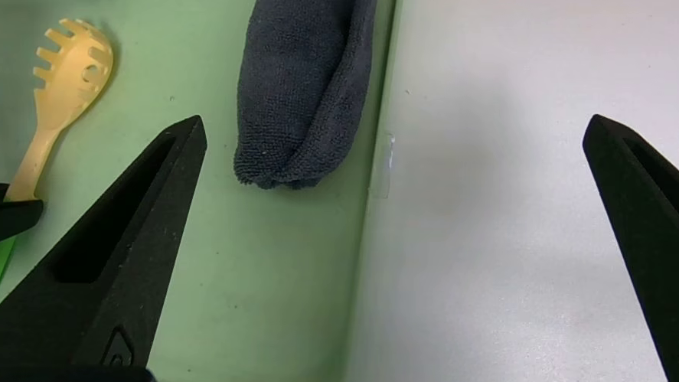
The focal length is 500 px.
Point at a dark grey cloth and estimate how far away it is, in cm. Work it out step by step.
Pixel: (303, 83)
Edge pixels: (248, 30), (371, 51)
Size in pixels = sqrt((371 - 248)^2 + (51 - 30)^2) = 125 px
Actual size ≈ 5.2 cm
Distance from the camera = focal length * actual size / size in pixels = 500 * 5.2 / 125 = 20.8 cm
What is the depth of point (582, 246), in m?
0.216
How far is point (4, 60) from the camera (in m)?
0.286
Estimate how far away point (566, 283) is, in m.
0.214
